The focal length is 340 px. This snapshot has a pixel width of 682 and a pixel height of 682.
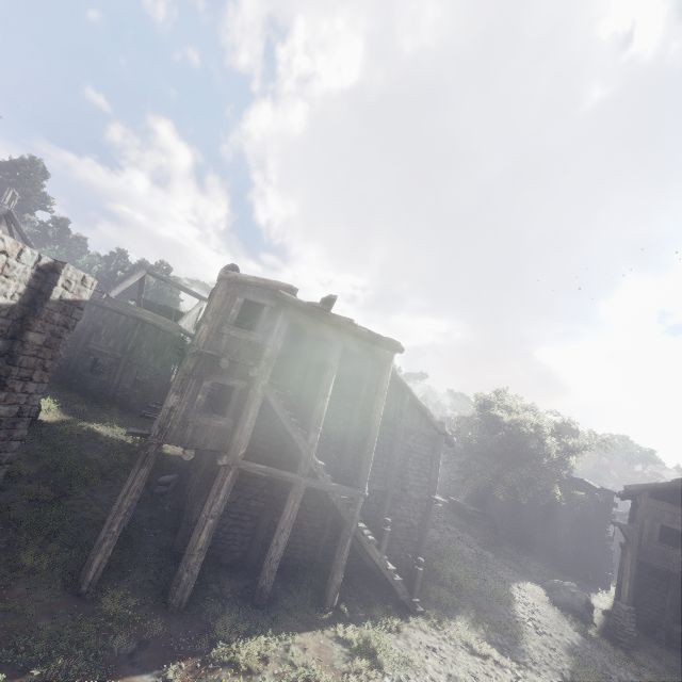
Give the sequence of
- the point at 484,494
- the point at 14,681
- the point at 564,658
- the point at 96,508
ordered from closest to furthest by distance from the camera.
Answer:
the point at 14,681 → the point at 96,508 → the point at 564,658 → the point at 484,494

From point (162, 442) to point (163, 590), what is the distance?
426cm

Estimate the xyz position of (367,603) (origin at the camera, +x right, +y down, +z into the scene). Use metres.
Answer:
(0.93, 9.41, 12.21)

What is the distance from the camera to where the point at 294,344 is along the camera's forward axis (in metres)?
13.8

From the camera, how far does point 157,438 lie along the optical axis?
9.61m

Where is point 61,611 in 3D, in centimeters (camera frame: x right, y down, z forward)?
(-650, 628, 793)

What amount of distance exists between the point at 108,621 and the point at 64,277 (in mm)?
8770

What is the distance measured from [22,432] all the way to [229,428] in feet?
18.3

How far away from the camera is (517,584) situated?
18.0 metres

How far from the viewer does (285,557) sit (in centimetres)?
1295

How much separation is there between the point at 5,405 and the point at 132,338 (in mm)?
13472

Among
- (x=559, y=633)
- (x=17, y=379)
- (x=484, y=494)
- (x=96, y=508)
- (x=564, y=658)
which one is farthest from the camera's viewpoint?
(x=484, y=494)

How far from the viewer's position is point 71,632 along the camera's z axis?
7.47 m

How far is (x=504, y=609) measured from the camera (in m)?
14.5

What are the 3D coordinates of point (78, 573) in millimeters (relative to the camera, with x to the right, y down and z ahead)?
(-6770, 6001, 8789)

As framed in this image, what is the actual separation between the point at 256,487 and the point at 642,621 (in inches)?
868

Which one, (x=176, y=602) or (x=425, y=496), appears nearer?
(x=176, y=602)

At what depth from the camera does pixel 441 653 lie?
1078cm

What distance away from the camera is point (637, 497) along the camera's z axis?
19.6 metres

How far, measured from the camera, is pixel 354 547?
45.5 feet

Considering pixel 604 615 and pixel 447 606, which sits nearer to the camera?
pixel 447 606

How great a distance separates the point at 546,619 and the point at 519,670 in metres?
5.19

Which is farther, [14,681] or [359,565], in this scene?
[359,565]
